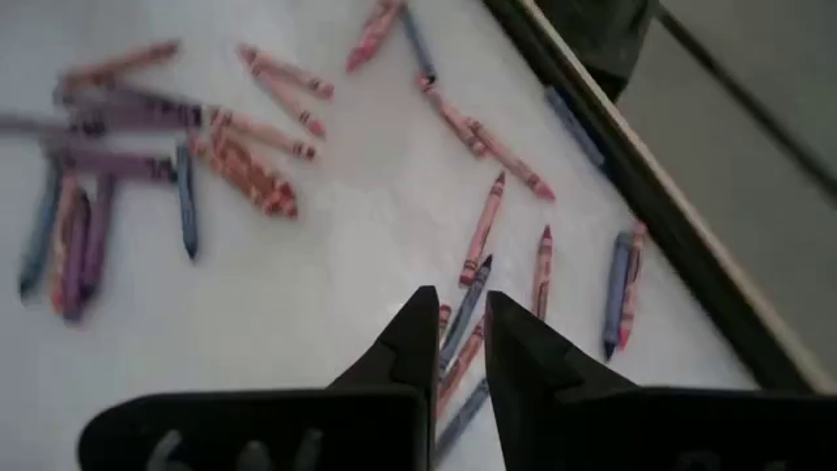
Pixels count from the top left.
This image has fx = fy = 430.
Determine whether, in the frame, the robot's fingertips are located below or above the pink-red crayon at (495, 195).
below
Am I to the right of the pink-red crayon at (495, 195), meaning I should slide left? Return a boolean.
false
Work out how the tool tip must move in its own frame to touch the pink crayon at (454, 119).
right by 0.6 inches, up by 1.0 inches and forward by 9.5 inches
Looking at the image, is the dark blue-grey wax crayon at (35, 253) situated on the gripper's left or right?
left
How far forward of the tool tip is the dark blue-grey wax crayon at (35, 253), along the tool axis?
about 6.0 inches
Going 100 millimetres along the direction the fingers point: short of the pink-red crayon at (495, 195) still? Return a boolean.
true
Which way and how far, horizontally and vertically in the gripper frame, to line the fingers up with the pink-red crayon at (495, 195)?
right by 1.6 inches and down by 0.9 inches
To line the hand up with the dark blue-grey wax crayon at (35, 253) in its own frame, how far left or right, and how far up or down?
left by 10.2 inches and down by 1.9 inches
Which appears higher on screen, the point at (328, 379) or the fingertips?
the fingertips
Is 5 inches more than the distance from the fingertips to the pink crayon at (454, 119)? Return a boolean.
false
